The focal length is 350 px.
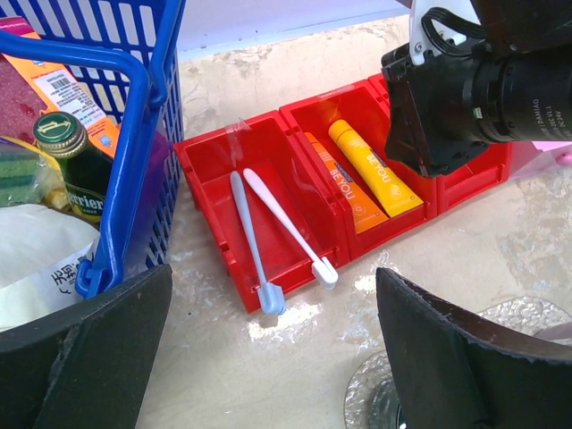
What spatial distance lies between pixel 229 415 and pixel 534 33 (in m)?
0.359

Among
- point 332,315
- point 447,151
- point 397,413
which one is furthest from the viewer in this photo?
point 332,315

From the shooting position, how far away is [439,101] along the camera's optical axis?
0.231 metres

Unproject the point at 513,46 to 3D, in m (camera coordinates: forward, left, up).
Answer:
(0.160, -0.103, 0.079)

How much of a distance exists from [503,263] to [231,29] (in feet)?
1.670

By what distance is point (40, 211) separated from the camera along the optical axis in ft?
0.704

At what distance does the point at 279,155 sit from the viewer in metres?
0.404

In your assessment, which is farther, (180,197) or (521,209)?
(521,209)

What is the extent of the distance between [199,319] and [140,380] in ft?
0.825

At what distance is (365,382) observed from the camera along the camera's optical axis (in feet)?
1.143

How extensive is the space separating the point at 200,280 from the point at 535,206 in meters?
0.441

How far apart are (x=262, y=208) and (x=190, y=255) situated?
97 millimetres

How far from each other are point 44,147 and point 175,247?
0.192 metres

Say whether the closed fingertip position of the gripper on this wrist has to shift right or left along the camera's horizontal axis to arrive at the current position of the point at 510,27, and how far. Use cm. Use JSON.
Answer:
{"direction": "right", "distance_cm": 10.6}

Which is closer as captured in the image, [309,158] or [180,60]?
[309,158]

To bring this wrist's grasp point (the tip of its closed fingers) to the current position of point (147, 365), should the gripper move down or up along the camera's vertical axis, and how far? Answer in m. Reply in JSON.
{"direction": "down", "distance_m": 0.028}

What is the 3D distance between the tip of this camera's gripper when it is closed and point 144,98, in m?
0.129

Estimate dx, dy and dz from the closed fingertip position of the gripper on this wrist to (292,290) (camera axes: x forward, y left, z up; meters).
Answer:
(0.205, -0.009, -0.049)

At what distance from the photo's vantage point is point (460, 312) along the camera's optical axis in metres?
0.094

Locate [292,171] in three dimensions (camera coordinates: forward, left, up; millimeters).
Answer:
(387, -1, 51)

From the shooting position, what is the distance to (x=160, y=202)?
1.046 feet

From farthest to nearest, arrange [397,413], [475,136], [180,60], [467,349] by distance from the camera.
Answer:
1. [180,60]
2. [397,413]
3. [475,136]
4. [467,349]

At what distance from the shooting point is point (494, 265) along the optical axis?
0.419 metres

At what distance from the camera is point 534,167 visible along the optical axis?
17.97 inches

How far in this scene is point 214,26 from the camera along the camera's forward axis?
524 millimetres

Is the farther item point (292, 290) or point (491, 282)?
point (491, 282)

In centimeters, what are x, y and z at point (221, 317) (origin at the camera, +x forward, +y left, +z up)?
(36.1, 7.3, -10.4)
